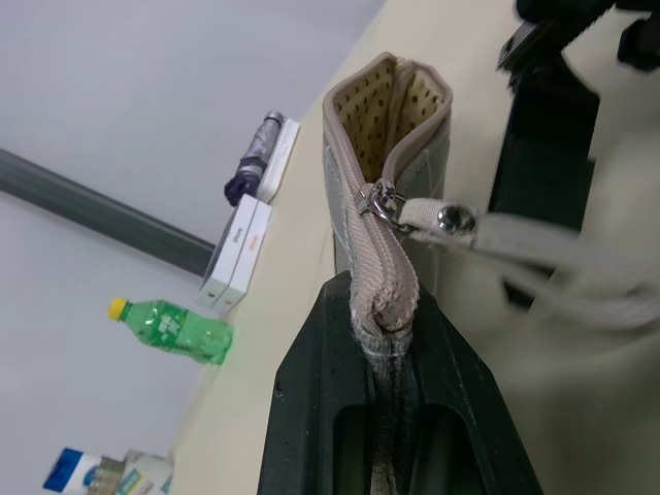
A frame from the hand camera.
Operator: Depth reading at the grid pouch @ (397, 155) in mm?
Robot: 120 mm
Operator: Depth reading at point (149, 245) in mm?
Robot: 931 mm
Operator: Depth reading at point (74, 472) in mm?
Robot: 468 mm
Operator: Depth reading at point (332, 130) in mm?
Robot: 127 mm
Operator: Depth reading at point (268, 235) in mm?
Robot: 607 mm
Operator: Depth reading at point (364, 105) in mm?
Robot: 168 mm
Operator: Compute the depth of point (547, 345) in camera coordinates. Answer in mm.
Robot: 131 mm
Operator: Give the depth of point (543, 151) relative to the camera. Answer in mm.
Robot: 121 mm
